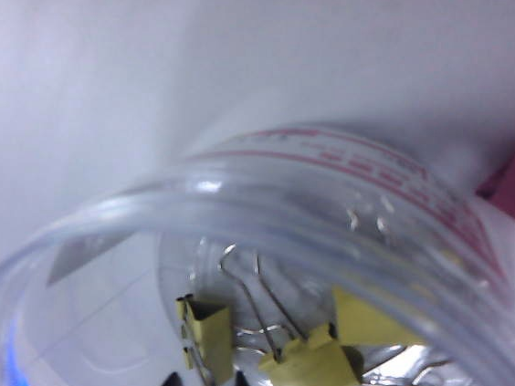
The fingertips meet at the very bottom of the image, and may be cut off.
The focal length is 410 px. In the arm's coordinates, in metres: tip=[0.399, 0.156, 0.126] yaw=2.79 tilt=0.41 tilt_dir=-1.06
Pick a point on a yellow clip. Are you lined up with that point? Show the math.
Yellow clip: at (313, 371)
Where the gripper would land: (256, 308)
Gap right in the image: about 0.020 m
Gap up in the image: about -0.013 m
Image right, in the arm's axes = (cos(yaw), sin(yaw)) = (cos(2.79), sin(2.79)) = (-0.939, 0.344)
Image up, in the arm's axes = (-sin(yaw), cos(yaw)) = (-0.344, -0.939)
Move = gap right * image right + gap up * image up = 0.020 * (-0.939, 0.344) + (-0.013) * (-0.344, -0.939) = (-0.014, 0.019) m
Target = tip + move = (0.399, 0.156) + (-0.014, 0.019) = (0.385, 0.175) m
Distance to move = sqrt((-0.014)^2 + 0.019^2) = 0.024 m
Lined up (within 0.02 m)? 0.024 >= 0.02, so no
